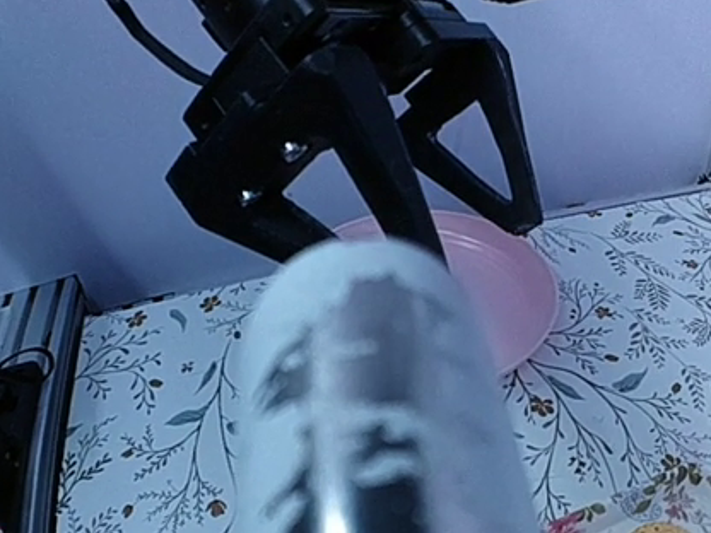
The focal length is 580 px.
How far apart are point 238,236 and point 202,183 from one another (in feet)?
0.061

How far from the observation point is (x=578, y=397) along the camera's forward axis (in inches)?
13.60

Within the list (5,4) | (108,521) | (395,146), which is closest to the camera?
(395,146)

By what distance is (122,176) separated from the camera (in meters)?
0.475

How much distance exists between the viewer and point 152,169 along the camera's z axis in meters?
0.479

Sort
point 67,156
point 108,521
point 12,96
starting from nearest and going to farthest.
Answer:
point 108,521
point 12,96
point 67,156

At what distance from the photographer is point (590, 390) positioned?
1.144 feet

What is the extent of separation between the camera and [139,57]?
0.421 meters

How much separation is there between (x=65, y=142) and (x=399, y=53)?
36.7 cm

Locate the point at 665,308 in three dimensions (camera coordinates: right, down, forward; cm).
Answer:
(23.6, 2.9, 40.1)

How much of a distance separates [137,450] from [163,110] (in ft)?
0.880

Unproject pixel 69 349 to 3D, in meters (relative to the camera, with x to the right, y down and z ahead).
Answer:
(-0.233, 0.063, 0.431)

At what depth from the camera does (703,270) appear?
0.432 meters

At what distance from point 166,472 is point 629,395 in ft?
0.976

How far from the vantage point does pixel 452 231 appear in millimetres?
471

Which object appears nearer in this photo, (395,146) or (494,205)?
(395,146)

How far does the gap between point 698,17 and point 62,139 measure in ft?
2.022

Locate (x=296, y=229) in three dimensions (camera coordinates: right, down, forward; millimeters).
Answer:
(-17, -11, 166)

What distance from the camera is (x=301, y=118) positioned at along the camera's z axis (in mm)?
139

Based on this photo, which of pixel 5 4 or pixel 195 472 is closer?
pixel 195 472

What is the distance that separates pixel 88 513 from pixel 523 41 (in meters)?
0.502

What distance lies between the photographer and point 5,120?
41.9 cm

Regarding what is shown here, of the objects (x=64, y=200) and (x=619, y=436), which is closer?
(x=619, y=436)
